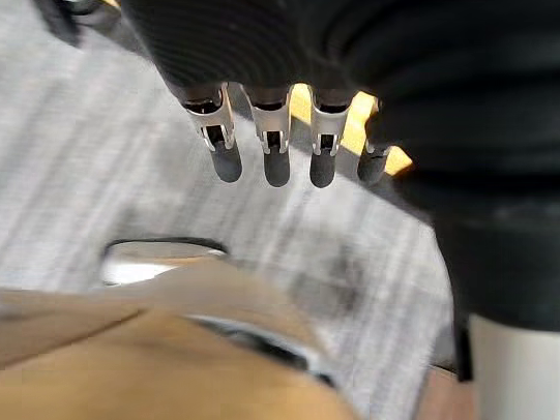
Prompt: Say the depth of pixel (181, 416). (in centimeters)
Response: 7.0

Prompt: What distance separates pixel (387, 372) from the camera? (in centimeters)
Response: 55.5

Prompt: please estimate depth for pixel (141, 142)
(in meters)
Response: 0.537

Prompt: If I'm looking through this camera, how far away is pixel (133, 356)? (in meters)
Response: 0.086

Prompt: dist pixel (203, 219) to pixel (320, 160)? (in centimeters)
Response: 39.9

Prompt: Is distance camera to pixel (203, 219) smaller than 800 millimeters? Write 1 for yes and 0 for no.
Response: 1

